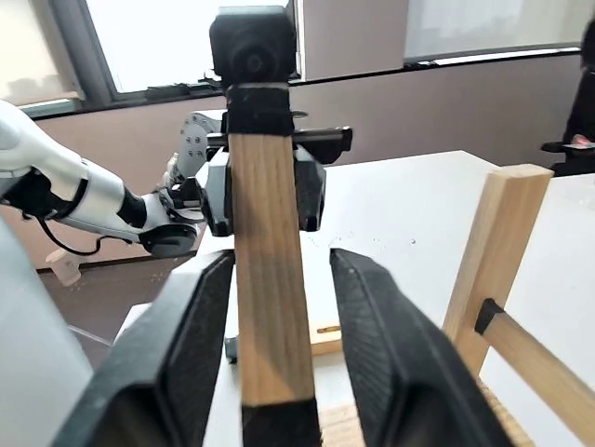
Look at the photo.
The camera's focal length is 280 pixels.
**I wonder if the short pale wooden bar seen at x=269, y=204 is further away from the camera than the thin wooden crossbar seen at x=544, y=368.**
no

**I wonder if the spot at x=239, y=153 is further away from the camera than the spot at x=416, y=238.**
no

**I wonder if the spot at x=288, y=245 is further away from the camera than the spot at x=515, y=42.**
no

**I wonder if the spot at x=90, y=65 is further away from the camera than the spot at x=579, y=198.**
yes

**Report the point-to-point distance between the spot at x=579, y=198 and the short pale wooden bar seen at x=269, y=204.**
That's roughly 73.7 cm.

